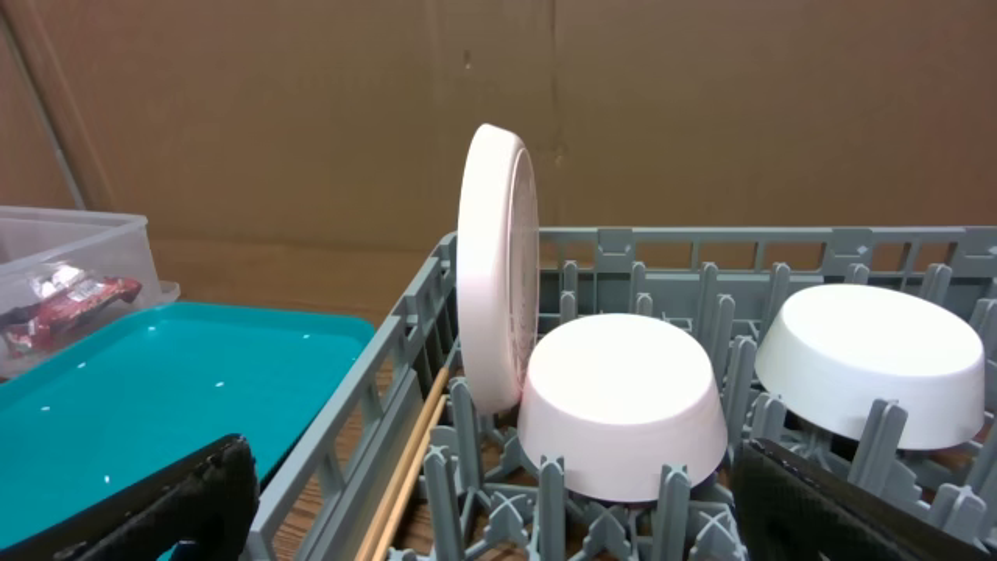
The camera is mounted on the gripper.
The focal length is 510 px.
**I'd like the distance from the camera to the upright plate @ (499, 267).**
I'd estimate 0.251 metres.

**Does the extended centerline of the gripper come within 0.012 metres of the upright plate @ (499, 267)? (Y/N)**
N.

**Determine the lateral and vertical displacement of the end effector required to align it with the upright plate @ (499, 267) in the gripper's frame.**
It's 0.002 metres to the right and 0.028 metres down in the gripper's frame.

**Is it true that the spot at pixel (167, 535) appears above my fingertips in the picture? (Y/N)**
N.

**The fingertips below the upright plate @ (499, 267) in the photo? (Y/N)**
Y.

